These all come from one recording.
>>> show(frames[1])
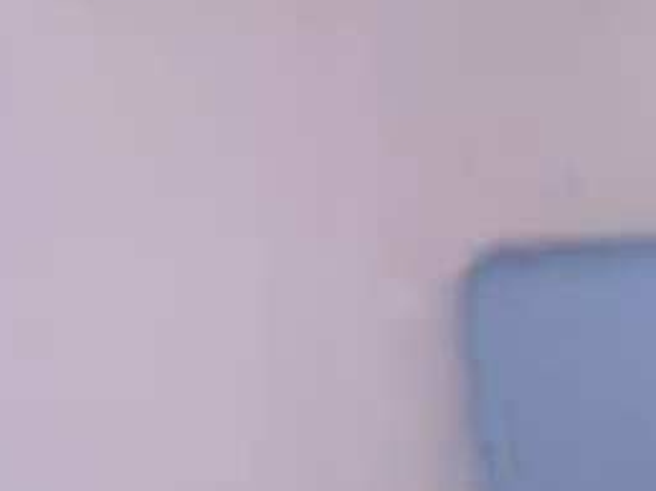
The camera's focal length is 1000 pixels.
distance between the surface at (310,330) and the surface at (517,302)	8.8 cm
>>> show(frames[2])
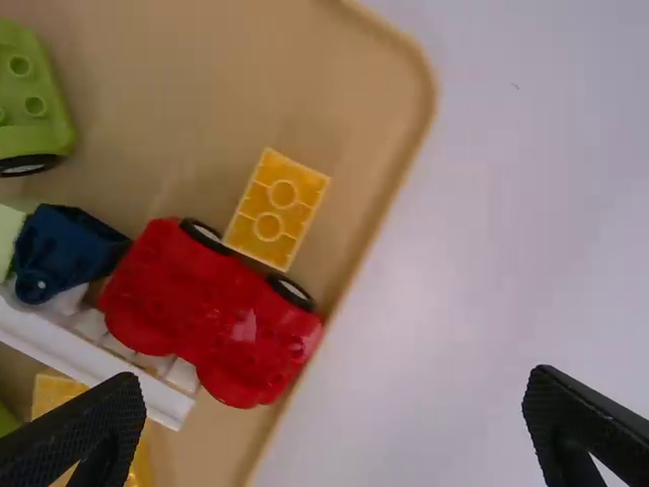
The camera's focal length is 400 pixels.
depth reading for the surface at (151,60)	18.7 cm
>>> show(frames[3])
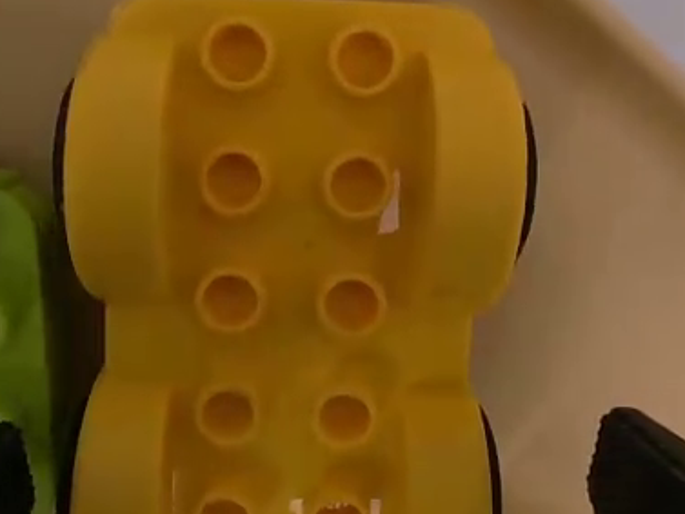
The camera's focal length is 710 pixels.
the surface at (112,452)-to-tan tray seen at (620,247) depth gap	3.4 cm
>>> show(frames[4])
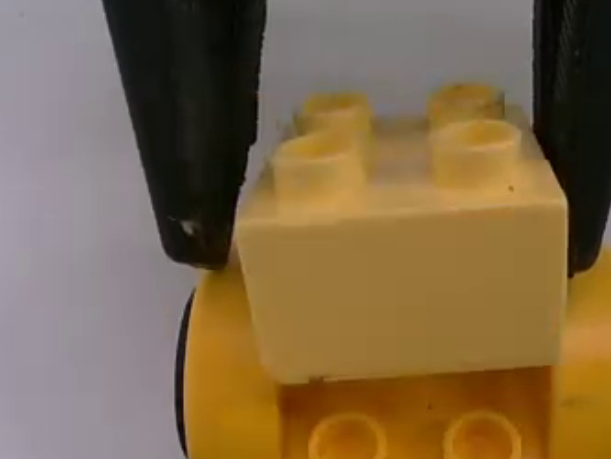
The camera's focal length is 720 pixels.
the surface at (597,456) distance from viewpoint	8.3 cm
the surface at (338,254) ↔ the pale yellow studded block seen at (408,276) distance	0.8 cm
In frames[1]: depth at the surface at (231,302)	42.5 cm
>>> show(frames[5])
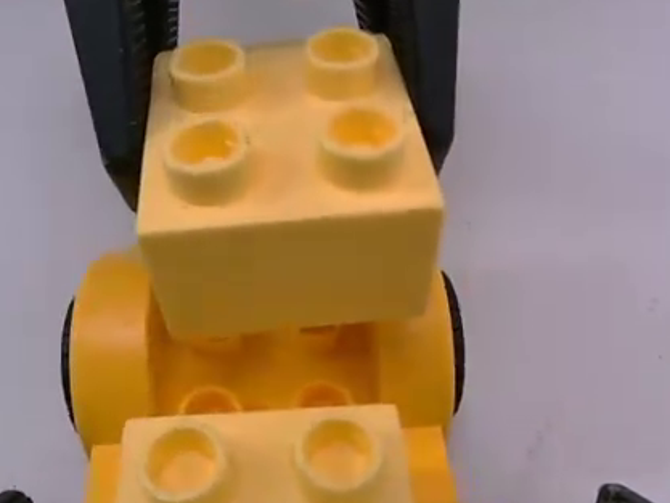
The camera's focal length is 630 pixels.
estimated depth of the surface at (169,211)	6.7 cm
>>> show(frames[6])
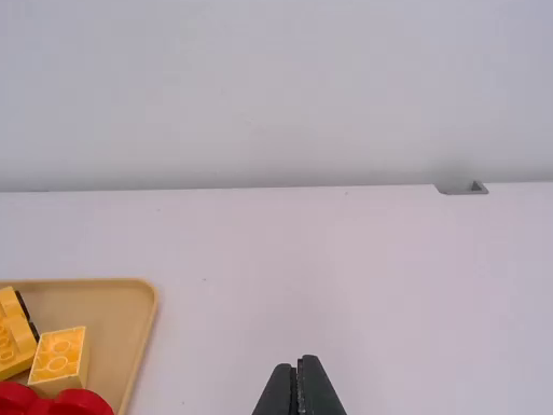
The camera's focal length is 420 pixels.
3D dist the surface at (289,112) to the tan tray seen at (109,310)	32.4 cm
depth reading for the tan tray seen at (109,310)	36.8 cm
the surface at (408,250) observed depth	44.1 cm
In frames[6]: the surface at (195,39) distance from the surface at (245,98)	8.9 cm
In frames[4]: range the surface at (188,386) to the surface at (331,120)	3.7 cm
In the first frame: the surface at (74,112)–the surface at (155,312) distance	11.9 cm
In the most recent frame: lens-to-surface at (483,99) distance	54.0 cm
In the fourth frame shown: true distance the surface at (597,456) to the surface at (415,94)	10.1 cm
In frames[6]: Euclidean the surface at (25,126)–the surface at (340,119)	40.9 cm
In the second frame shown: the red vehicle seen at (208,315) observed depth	17.8 cm
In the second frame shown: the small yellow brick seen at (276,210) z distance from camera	18.1 cm
